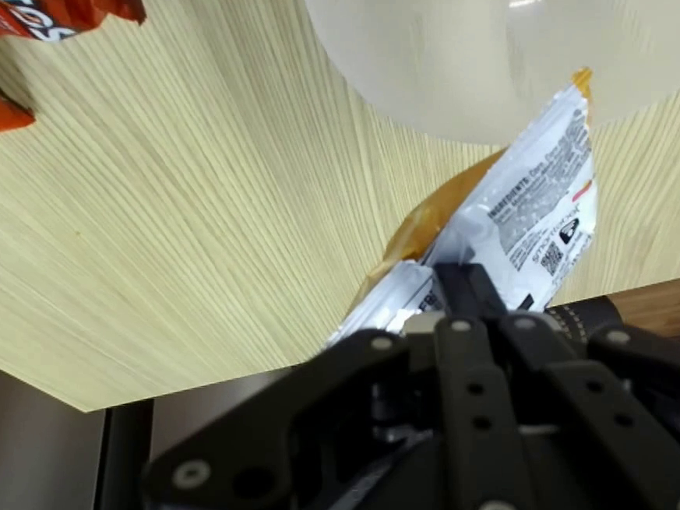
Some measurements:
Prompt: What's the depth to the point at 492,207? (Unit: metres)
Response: roughly 0.163 m

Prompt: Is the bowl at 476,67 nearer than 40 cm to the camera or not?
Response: yep

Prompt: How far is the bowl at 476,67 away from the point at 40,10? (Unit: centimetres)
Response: roughly 18.3 cm

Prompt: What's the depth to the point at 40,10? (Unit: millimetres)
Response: roughly 217 mm

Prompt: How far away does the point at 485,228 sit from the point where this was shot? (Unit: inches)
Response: roughly 6.5 in

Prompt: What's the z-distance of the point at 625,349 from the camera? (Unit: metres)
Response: roughly 0.114 m

